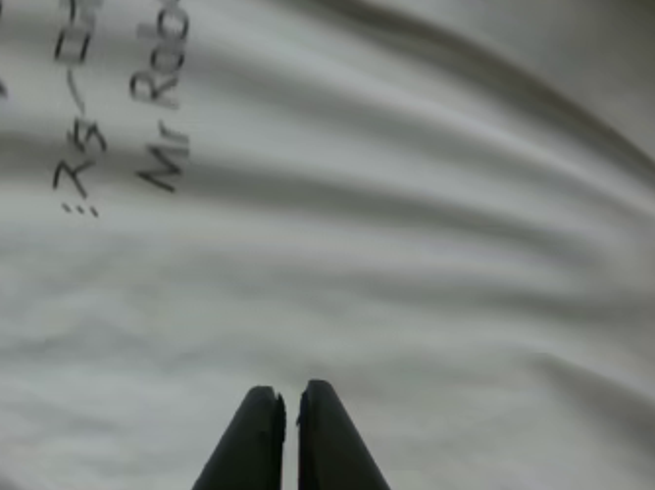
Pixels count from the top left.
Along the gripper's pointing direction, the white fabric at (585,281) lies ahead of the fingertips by 7.3 centimeters.
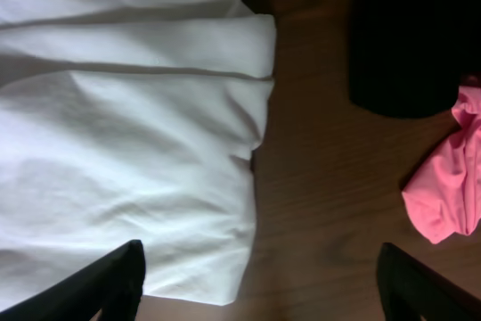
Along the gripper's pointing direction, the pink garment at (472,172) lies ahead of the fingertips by 13.9 centimeters.
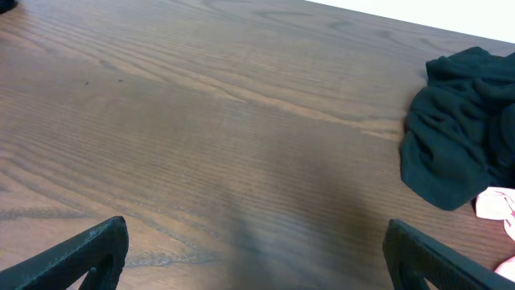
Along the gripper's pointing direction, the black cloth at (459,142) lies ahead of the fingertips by 16.0 centimeters.
